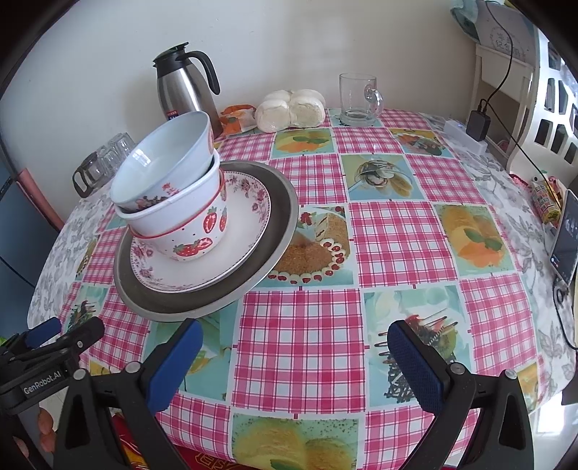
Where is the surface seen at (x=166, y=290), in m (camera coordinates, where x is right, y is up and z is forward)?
(-0.116, -0.033, 0.179)

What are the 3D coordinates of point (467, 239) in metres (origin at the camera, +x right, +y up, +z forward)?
(0.236, 0.021, 0.232)

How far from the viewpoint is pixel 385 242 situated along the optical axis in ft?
0.818

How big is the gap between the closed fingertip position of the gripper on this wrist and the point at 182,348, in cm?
6.8

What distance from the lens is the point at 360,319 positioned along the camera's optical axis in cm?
20.5

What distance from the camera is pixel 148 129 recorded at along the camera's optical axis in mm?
558

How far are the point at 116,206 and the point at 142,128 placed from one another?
0.682 meters

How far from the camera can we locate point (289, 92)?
1.414 ft

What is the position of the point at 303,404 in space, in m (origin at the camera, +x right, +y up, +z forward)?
(0.010, -0.134, 0.166)

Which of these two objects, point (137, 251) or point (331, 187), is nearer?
point (137, 251)

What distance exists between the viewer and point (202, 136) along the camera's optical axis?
0.139 metres

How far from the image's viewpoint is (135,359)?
0.198 meters

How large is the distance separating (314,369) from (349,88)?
486mm

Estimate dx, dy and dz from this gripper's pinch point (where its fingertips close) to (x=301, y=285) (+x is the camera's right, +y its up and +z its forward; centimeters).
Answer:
(0.8, 0.4, 10.6)

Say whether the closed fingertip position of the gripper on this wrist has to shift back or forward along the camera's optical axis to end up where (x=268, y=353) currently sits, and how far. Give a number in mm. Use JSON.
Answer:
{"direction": "forward", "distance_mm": 70}

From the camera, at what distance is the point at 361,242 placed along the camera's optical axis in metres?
0.254

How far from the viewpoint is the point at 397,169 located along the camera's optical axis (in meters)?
0.318

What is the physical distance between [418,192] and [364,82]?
0.842ft

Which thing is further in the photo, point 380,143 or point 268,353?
point 380,143

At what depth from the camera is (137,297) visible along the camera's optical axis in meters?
0.181

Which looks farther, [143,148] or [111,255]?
[111,255]

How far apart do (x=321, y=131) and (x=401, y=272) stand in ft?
1.105

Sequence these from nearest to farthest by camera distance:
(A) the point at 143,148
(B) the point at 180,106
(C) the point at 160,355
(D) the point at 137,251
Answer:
(C) the point at 160,355, (A) the point at 143,148, (D) the point at 137,251, (B) the point at 180,106

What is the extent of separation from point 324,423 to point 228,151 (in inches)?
18.85

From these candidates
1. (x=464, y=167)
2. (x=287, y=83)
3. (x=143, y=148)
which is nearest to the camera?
(x=143, y=148)

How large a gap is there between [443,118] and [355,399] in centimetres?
69.5

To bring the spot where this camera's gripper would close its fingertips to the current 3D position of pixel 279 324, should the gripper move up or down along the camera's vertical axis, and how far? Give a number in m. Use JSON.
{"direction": "down", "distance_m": 0.033}
